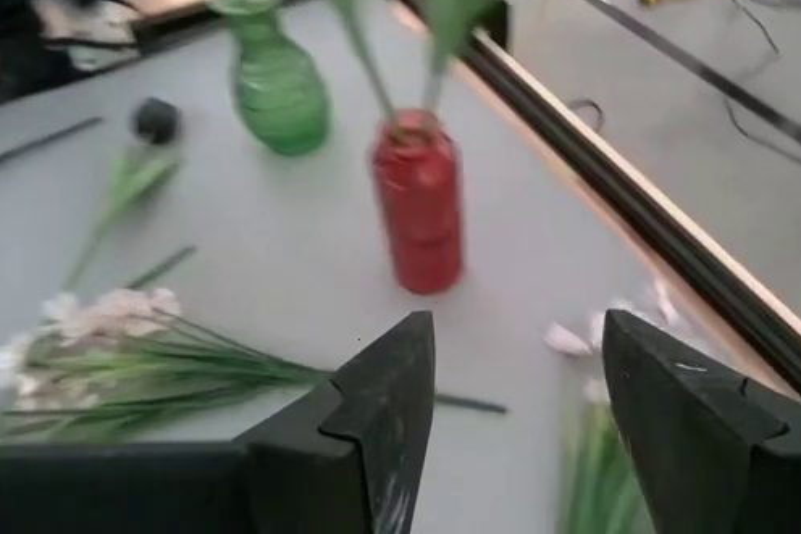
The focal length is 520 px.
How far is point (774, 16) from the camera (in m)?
2.152
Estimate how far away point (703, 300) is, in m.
0.368
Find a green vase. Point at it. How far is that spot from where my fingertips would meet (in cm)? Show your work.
Where the fingertips would meet: at (520, 334), depth ≈ 10.9 cm
Green vase: at (281, 100), depth ≈ 41.2 cm
Forward = object depth - fingertip depth = 41.2 - 10.9 = 30.3 cm
Right of the fingertips ≈ -15.9 cm
Down from the fingertips ≈ -13.3 cm
Distance = sqrt(forward^2 + right^2 + down^2) = sqrt(30.3^2 + (-15.9)^2 + (-13.3)^2) = 36.7 cm
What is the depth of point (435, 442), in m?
0.315
